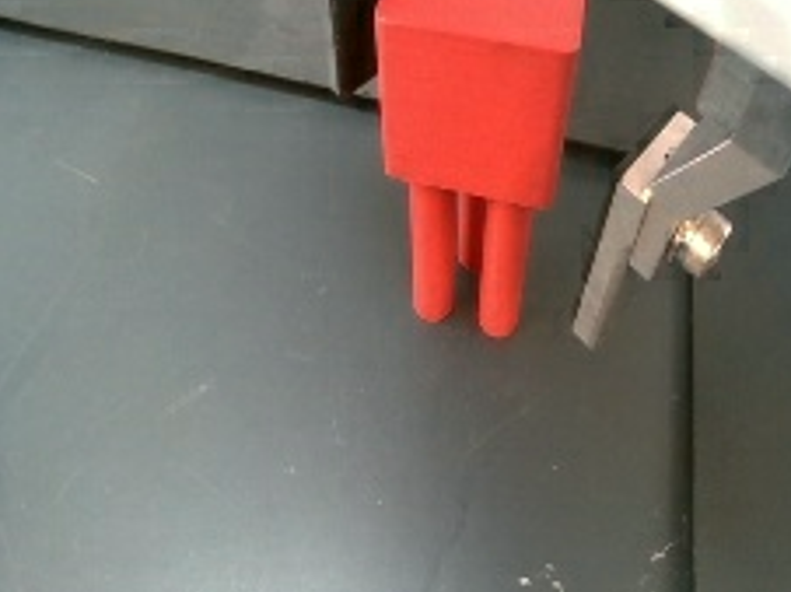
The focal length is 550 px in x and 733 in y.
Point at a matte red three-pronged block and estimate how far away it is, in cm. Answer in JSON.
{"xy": [481, 26], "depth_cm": 13.6}
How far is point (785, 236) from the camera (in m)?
0.193
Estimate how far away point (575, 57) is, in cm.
13.3
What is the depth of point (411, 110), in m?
0.152
